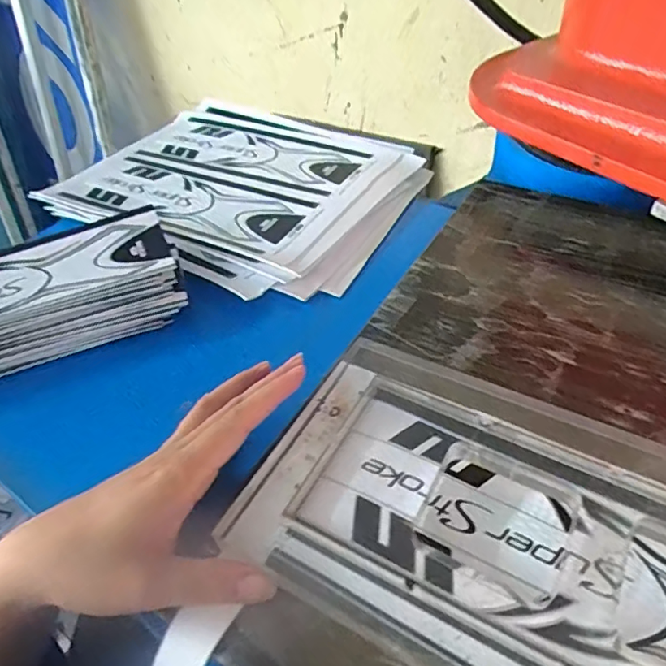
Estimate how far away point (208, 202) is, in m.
0.56
